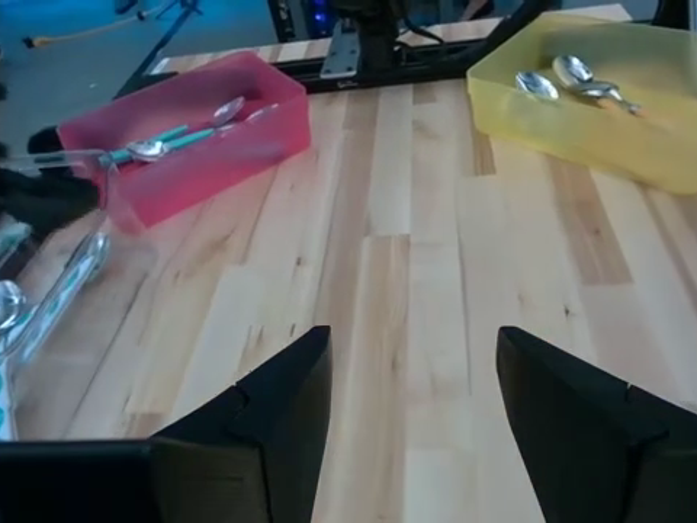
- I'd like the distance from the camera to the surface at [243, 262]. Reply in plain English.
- Seen from the camera, the surface at [243, 262] lies at a depth of 45.1 cm.
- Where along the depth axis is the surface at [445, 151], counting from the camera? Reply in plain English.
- The camera is separated from the surface at [445, 151] by 51.5 cm.
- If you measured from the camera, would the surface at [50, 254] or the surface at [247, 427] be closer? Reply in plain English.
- In the comparison between the surface at [50, 254] and the surface at [247, 427], the closer to the camera is the surface at [247, 427].
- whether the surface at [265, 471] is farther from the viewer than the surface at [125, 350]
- no
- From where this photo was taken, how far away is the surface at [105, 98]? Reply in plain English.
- Seen from the camera, the surface at [105, 98] lies at a depth of 280.7 cm.
